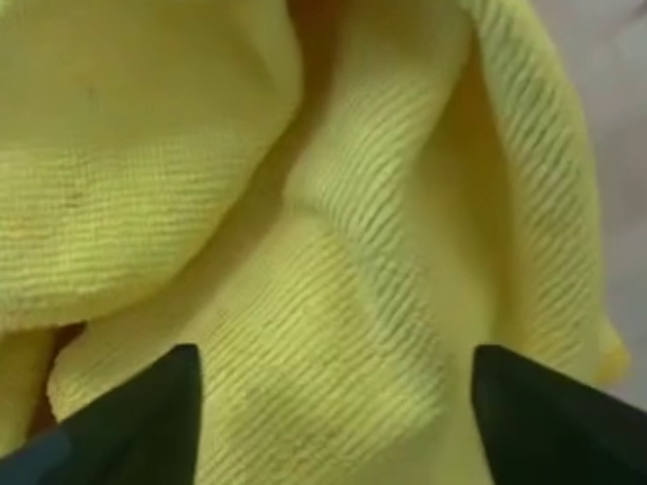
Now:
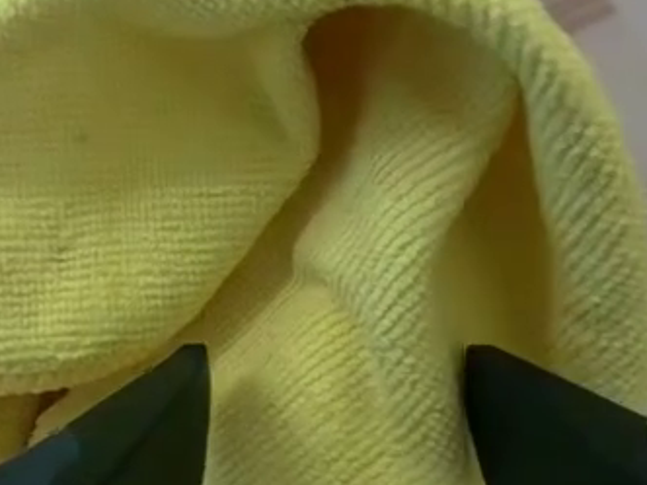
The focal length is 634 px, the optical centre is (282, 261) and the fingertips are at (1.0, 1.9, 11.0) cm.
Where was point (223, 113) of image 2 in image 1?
[213, 69]
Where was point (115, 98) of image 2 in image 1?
[118, 57]
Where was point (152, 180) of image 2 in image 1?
[156, 128]
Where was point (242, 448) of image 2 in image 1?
[249, 358]
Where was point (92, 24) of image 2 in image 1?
out of view
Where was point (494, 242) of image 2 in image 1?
[457, 159]
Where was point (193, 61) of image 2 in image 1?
[185, 22]
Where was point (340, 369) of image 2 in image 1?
[331, 285]
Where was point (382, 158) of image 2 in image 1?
[359, 96]
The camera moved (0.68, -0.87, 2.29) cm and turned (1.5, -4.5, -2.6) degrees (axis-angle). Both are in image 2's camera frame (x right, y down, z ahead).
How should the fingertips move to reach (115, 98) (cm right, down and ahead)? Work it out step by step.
Match in image 1: (118, 57)
Lens distortion: small
With the camera's turn undone = (118, 57) rotated by (-1.5, 4.5, 2.6) degrees = (180, 72)
Disparity in x = 180 - 115 = 65 px
Pixels from centre = 180 - 282 = -102 px
Depth = (focal length * move right - pixels from centre * move ahead) / disparity = (634 * 0.68 - (-102) * 2.29) / 65 = (431.12 - (-233.58)) / 65 = 664.7 / 65 = 10.2 cm
Right of the camera = (x - centre x) * depth / focal length = (115 - 282) * 10.2 / 634 = -2.7 cm
Down from the camera = (y - centre y) * depth / focal length = (98 - 261) * 10.2 / 634 = -2.6 cm
Offset = (right, down, depth) - fingertips = (-2.7, -2.6, 10.2) - (1.0, 1.9, 11.0) = (-3.7, -4.5, -0.8) cm
Would closing now pinch that exact spot? no
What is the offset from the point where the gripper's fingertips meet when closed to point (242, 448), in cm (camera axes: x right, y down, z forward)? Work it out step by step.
Match in image 1: (249, 358)
Lens distortion: small
With the camera's turn undone = (249, 358) rotated by (-1.5, 4.5, 2.6) degrees = (294, 374)
Disparity in y = 374 - 448 = -74 px
Pixels from centre = 374 - 261 = 113 px
Depth = (focal length * move down - pixels from centre * move ahead) / disparity = (634 * (-0.87) - 113 * 2.29) / (-74) = (-551.58 - 258.77) / (-74) = -810.35 / (-74) = 11.0 cm
Right of the camera = (x - centre x) * depth / focal length = (242 - 282) * 11.0 / 634 = -0.7 cm
Down from the camera = (y - centre y) * depth / focal length = (448 - 261) * 11.0 / 634 = 3.2 cm
Offset = (right, down, depth) - fingertips = (-0.7, 3.2, 11.0) - (1.0, 1.9, 11.0) = (-1.7, 1.3, 0.0) cm
Would closing now pinch that exact spot? maybe
